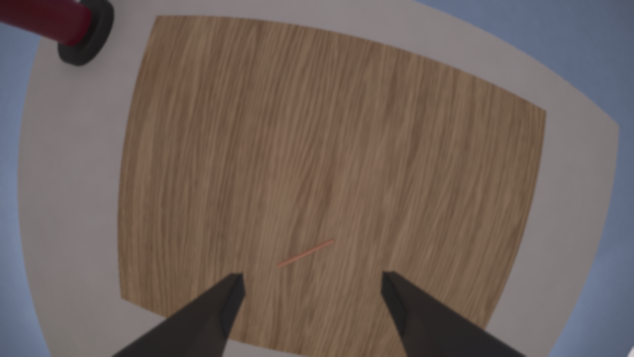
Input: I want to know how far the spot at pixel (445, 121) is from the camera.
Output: 223 millimeters
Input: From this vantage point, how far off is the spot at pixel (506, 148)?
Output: 225 millimeters
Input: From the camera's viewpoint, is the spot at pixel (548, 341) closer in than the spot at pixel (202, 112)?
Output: no
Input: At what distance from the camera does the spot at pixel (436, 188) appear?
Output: 229 millimeters
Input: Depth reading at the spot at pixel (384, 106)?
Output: 221 millimeters
